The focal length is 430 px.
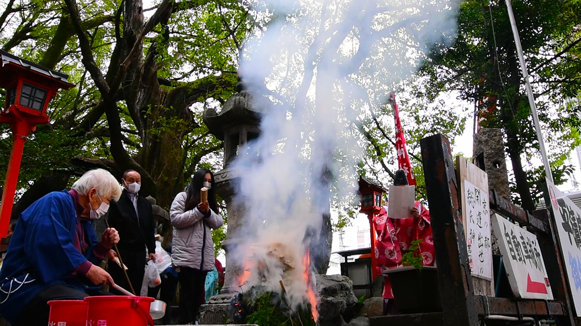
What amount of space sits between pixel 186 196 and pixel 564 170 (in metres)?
6.76

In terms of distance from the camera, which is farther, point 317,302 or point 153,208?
point 153,208

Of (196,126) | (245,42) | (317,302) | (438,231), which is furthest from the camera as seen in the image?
(196,126)

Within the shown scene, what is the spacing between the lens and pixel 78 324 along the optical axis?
7.73 ft

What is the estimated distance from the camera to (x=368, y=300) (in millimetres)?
7496

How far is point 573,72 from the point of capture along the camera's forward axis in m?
7.64

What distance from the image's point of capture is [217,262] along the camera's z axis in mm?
10141

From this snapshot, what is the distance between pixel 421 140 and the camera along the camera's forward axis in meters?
3.10

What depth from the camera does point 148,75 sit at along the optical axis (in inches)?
529

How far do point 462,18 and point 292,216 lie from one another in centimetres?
517

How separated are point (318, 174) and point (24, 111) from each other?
4.68m

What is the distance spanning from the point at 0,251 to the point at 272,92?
4910mm

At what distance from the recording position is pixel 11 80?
22.9 ft

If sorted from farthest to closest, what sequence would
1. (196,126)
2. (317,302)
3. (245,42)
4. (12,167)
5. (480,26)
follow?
(196,126) > (245,42) > (480,26) > (12,167) > (317,302)

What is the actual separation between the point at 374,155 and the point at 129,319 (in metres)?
12.0

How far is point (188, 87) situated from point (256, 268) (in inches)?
383

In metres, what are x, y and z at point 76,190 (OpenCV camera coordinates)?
(-1.49, 0.19, 3.03)

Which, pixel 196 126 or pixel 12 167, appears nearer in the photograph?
pixel 12 167

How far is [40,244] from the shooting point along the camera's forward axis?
260 cm

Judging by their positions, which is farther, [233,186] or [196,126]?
[196,126]

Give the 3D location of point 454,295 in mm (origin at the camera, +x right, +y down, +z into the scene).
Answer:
(1047, 848, 2768)

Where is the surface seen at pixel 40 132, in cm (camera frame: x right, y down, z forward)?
(-555, -67, 962)

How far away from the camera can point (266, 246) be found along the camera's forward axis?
493cm
